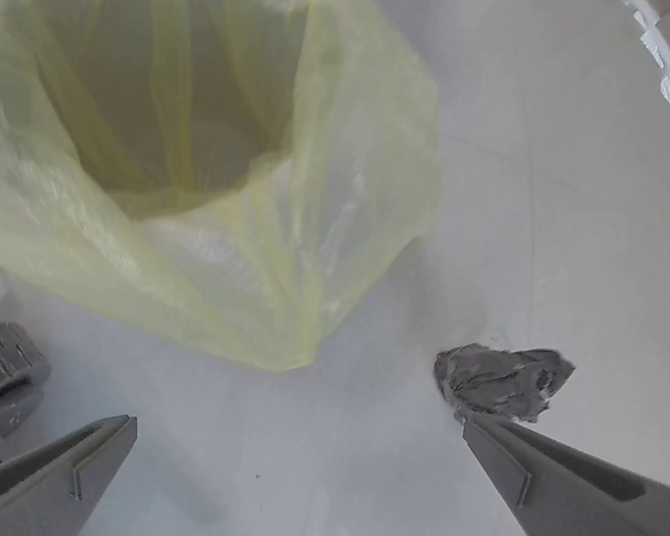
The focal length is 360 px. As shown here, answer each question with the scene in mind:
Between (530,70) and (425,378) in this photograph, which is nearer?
(425,378)

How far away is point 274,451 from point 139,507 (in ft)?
0.538

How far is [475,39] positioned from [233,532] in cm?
80.8

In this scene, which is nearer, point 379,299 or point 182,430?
point 182,430

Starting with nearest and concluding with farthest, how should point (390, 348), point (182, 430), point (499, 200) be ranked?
point (182, 430)
point (390, 348)
point (499, 200)

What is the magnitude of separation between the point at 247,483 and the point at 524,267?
0.452 m

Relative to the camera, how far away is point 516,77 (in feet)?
1.811

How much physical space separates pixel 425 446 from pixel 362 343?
154 mm

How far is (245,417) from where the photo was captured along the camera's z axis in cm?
36.0

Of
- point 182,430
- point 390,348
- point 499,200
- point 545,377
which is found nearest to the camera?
point 545,377

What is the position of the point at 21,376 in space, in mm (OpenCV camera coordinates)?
(-262, 98, 228)

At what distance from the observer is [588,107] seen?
60.7cm

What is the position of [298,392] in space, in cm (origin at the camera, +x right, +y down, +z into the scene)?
(-3.9, 13.6, 37.9)

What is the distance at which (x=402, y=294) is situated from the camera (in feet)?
1.398

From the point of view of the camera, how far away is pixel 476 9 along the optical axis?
1.846ft

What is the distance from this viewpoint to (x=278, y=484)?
35.9 cm

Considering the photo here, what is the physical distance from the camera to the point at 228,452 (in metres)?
0.349

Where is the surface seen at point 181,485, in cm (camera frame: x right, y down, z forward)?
(-15.9, 23.7, 33.0)

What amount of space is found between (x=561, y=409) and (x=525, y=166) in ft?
1.212

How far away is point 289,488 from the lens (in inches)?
14.21

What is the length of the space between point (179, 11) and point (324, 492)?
47.9cm

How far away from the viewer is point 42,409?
29.5 cm

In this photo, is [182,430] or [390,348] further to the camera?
[390,348]
